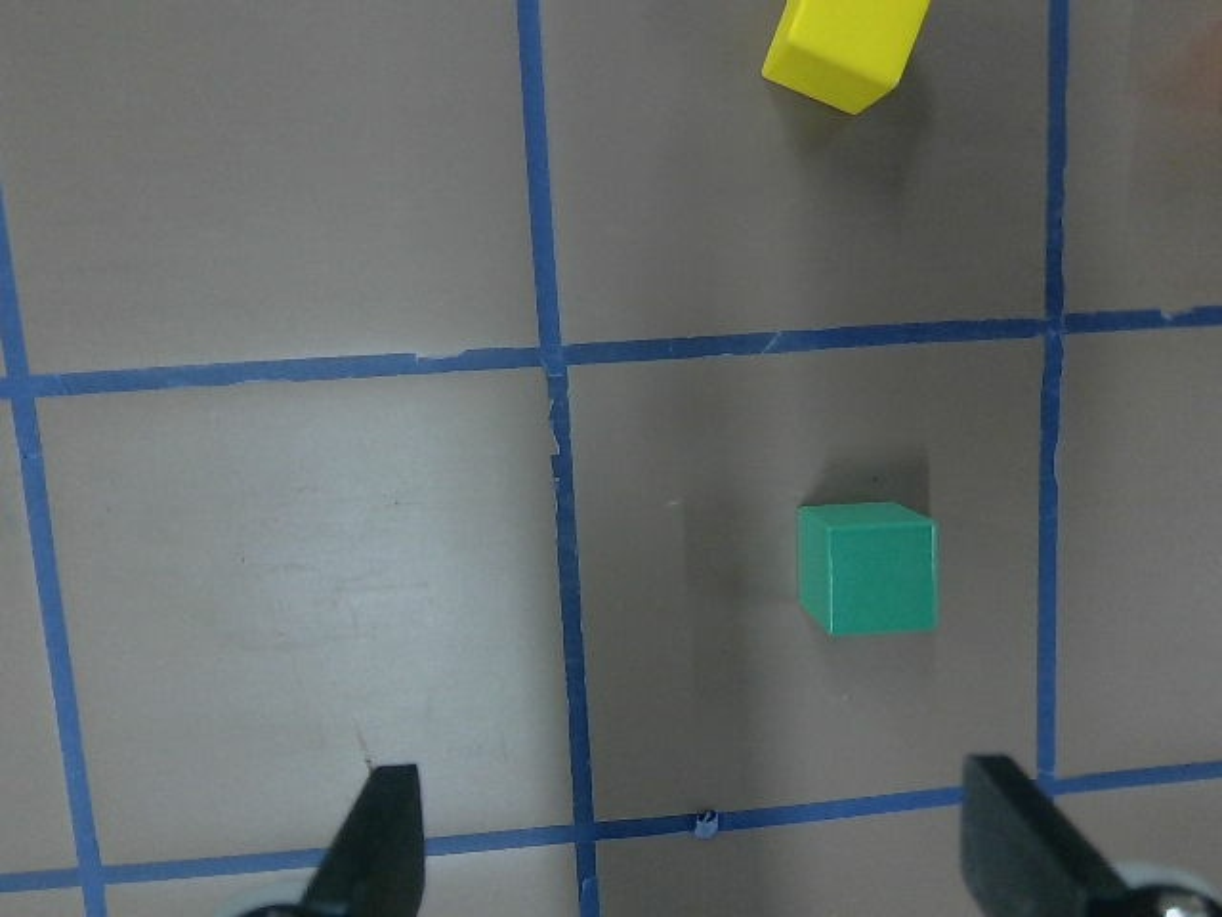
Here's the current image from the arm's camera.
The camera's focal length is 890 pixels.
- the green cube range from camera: 0.38 m
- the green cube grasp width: 0.06 m
